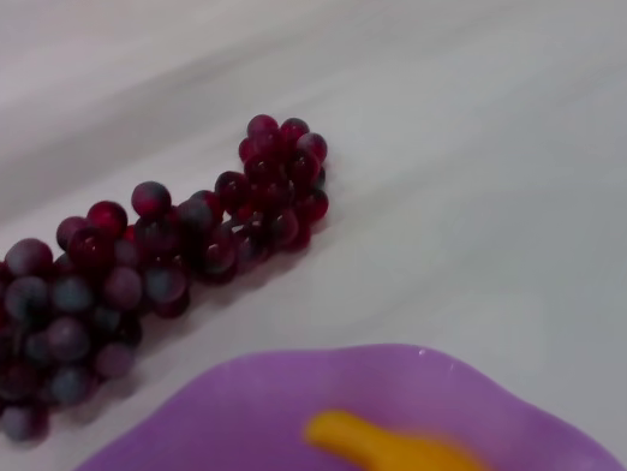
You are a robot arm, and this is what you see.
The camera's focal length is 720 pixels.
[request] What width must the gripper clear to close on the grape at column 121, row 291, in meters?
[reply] About 0.015 m
